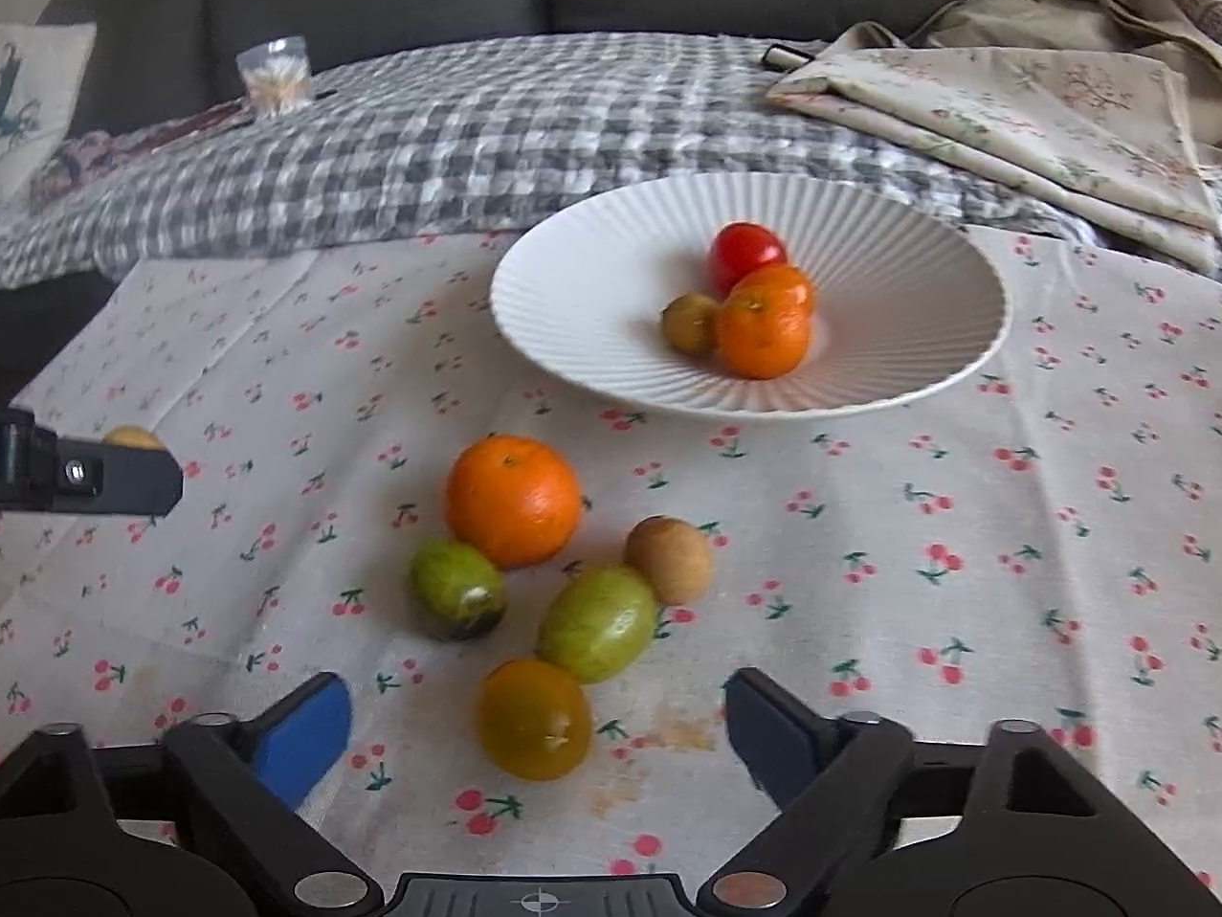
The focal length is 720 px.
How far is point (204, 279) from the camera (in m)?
0.473
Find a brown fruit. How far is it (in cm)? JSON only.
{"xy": [690, 323], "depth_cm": 27.8}
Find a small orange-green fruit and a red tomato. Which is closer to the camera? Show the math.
Small orange-green fruit: pixel (534, 720), depth: about 16.9 cm
Red tomato: pixel (744, 253), depth: about 29.9 cm
Depths: 16.9 < 29.9
Answer: small orange-green fruit
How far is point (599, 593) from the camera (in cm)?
19.2
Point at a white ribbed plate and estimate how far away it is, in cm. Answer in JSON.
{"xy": [570, 299], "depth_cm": 30.6}
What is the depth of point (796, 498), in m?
0.234
